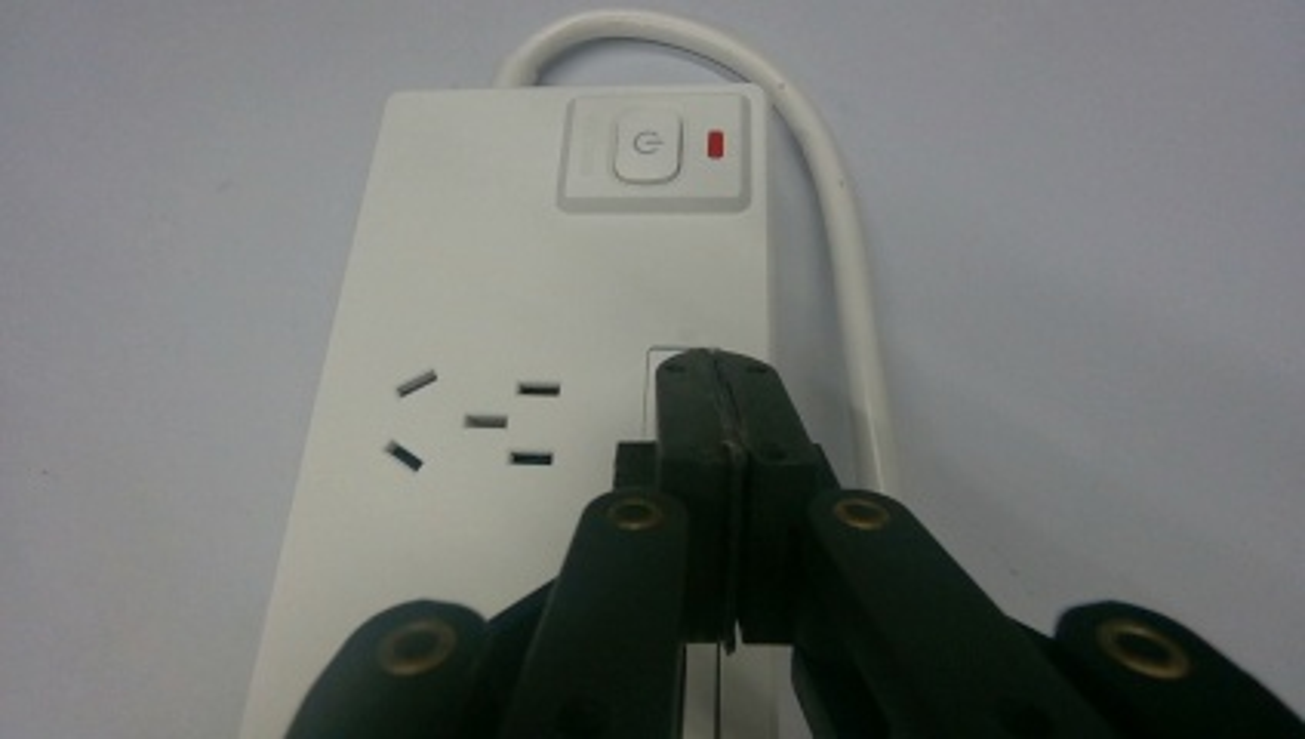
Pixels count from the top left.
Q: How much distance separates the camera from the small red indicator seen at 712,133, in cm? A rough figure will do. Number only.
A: 13
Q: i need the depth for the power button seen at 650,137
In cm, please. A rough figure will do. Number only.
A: 14
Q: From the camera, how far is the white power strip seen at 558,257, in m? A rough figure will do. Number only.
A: 0.13
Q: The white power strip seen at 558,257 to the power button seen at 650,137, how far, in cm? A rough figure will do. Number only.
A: 3
